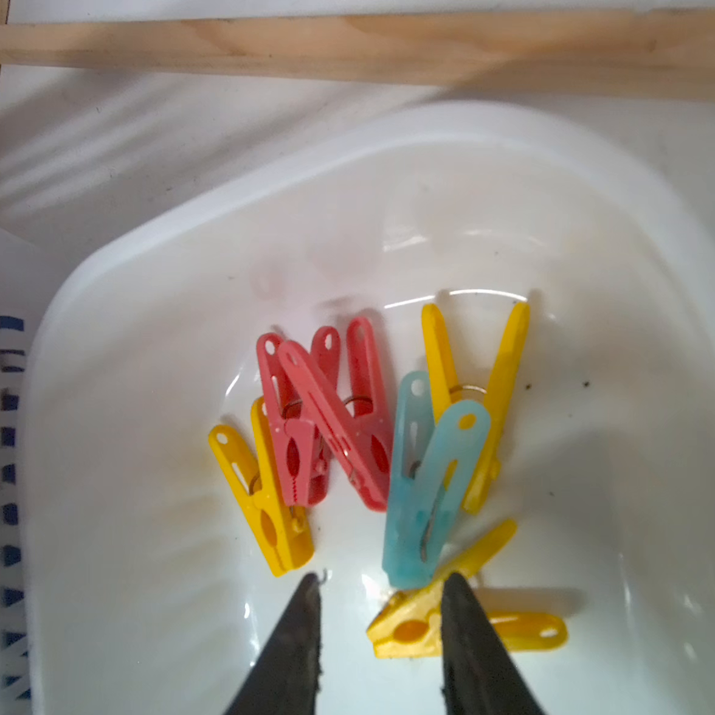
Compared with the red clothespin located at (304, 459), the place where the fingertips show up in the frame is lower.
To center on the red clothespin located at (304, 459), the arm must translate left.
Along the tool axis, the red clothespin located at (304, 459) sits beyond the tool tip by 1.6 inches.
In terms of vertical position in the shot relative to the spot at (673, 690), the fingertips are further up.
